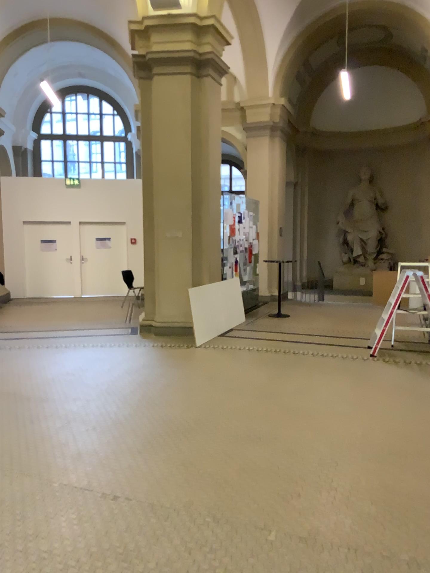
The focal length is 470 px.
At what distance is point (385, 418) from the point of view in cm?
394

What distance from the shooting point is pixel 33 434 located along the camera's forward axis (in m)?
3.64

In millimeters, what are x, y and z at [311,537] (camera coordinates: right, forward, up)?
(483, 2398, -1279)

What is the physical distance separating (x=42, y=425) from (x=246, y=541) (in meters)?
2.11

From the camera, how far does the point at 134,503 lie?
8.82ft

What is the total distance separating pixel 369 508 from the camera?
2.65m

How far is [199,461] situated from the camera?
319 cm

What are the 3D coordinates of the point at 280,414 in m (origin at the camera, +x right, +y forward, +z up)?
(0.55, 4.05, -1.11)

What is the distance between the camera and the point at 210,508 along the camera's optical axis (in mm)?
2646

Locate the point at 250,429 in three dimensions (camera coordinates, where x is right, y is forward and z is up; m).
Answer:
(0.27, 3.72, -1.14)

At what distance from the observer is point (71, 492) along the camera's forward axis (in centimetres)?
281

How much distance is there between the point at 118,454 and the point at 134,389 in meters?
1.38

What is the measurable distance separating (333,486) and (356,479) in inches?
7.0

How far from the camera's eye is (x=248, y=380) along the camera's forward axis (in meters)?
4.96

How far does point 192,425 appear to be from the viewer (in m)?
3.81
